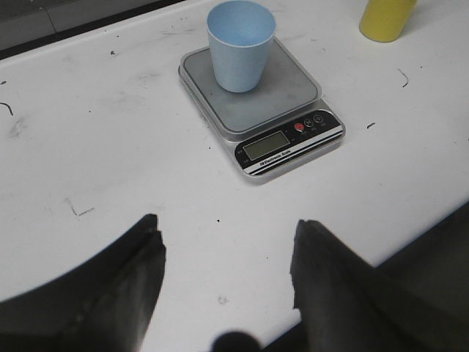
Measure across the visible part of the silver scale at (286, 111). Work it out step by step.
Physical size ~ 14.7 cm
Edge pixels: (213, 131), (306, 72)
Apparent size = sqrt((306 - 213)**2 + (131 - 72)**2) = 110 px
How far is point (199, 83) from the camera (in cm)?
45.0
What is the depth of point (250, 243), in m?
0.382
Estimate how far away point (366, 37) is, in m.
0.567
